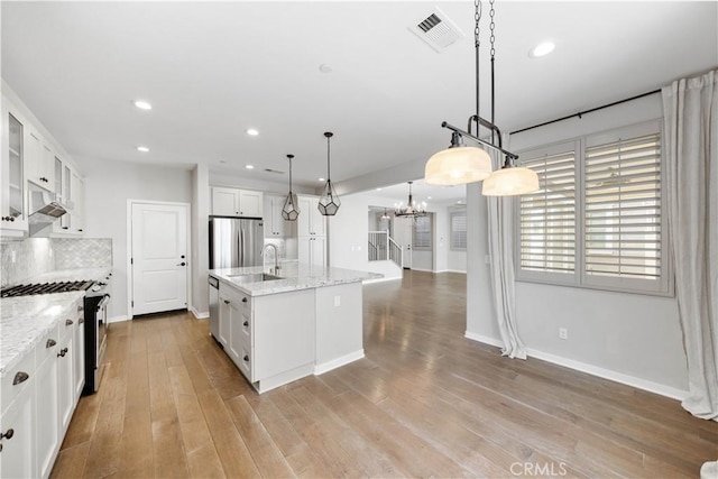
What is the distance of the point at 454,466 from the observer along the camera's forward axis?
1.69 metres

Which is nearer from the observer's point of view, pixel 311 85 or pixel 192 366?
pixel 311 85

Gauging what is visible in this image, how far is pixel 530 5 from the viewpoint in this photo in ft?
5.16

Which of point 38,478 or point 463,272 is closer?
point 38,478

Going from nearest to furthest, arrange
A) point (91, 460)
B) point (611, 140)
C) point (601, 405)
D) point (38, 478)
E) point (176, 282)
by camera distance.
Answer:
point (38, 478)
point (91, 460)
point (601, 405)
point (611, 140)
point (176, 282)

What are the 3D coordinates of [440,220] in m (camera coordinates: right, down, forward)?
(3.14, -0.74, 10.90)

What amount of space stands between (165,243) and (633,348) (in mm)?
6522

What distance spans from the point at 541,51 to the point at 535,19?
34 cm

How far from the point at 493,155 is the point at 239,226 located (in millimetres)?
4292

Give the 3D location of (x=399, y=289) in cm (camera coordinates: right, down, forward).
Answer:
(107, 132, 736)

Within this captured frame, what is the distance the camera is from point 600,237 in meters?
2.78

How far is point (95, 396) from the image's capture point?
243 centimetres

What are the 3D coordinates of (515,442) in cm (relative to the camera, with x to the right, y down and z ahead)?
(105, 136, 190)

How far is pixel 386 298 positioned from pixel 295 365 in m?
3.80

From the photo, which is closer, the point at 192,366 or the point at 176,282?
the point at 192,366

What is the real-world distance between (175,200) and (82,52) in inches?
140

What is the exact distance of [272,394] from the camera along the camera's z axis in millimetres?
2486

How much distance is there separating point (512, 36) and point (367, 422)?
2.83 m

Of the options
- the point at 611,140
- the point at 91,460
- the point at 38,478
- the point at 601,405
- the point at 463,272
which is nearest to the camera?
the point at 38,478

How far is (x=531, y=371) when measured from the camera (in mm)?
2895

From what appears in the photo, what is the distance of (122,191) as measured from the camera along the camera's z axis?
4691mm

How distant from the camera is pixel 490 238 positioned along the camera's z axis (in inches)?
136

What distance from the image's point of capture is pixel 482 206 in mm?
3650
